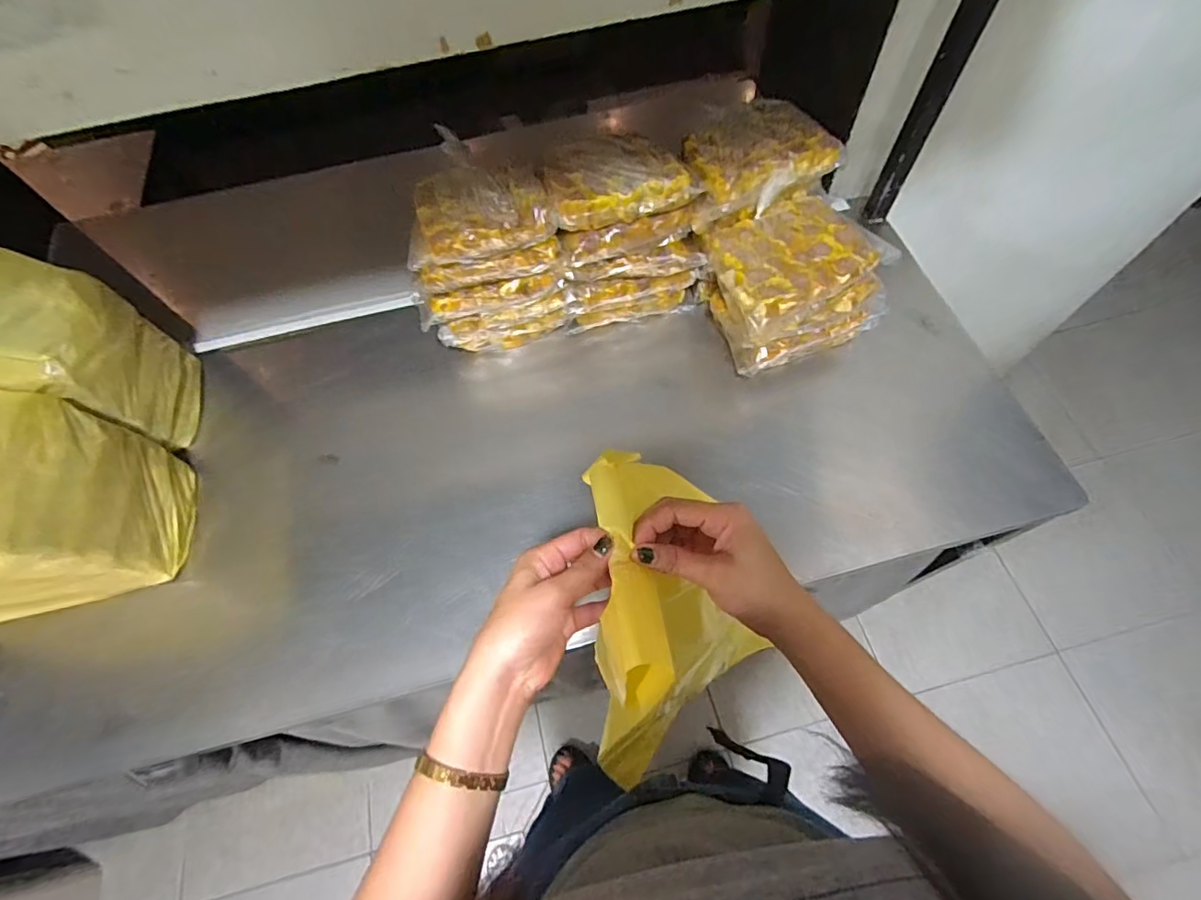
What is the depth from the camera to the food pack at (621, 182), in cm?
57.8
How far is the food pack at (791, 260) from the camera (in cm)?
57.8
